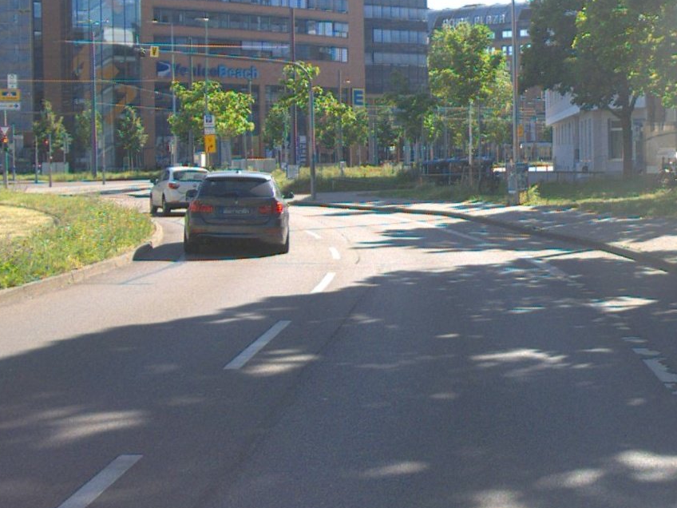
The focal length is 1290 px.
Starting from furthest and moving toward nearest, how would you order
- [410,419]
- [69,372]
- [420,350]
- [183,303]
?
[183,303] → [420,350] → [69,372] → [410,419]

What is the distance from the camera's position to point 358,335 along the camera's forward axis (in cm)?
1142

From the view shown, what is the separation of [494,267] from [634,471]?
13.0 meters

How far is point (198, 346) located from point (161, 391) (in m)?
2.15

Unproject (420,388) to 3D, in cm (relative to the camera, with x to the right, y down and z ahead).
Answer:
(55, 86, 869)

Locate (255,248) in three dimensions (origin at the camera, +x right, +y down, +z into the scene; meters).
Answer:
(-1.47, -0.10, 23.69)

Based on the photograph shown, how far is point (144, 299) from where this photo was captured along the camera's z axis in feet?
48.5

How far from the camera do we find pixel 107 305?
555 inches

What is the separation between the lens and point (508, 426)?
753 centimetres

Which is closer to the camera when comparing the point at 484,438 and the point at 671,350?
the point at 484,438

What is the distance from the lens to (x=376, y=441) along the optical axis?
7.16 m

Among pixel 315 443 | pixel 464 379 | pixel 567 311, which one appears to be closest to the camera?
pixel 315 443

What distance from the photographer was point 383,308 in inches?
538

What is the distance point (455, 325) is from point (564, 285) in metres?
4.25

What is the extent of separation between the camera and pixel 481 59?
4703 cm

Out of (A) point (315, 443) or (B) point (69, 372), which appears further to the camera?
(B) point (69, 372)

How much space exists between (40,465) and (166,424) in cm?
110

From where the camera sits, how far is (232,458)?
22.6 ft

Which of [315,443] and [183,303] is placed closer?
[315,443]

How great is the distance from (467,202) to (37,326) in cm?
3032

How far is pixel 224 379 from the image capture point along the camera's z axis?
9190mm

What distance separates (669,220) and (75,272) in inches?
576

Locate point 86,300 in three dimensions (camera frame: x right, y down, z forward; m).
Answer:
(-2.72, 0.47, 14.55)
